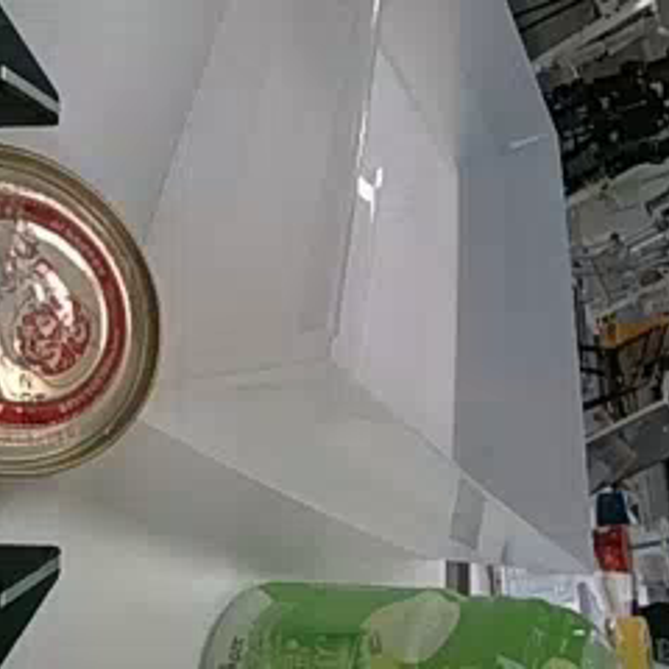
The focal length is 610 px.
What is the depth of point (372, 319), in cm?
34.6
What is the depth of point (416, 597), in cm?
19.3
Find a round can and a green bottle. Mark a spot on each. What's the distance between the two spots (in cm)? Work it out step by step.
Round can: pixel (4, 313), depth: about 13.7 cm
Green bottle: pixel (294, 625), depth: about 19.7 cm
Difference across the image: about 11.7 cm
Depth difference = 19.7 - 13.7 = 6.0 cm
Straight-line distance = sqrt(difference across the image^2 + depth difference^2) = sqrt(11.7^2 + 6.0^2) = 13.1 cm
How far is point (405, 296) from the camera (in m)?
0.39
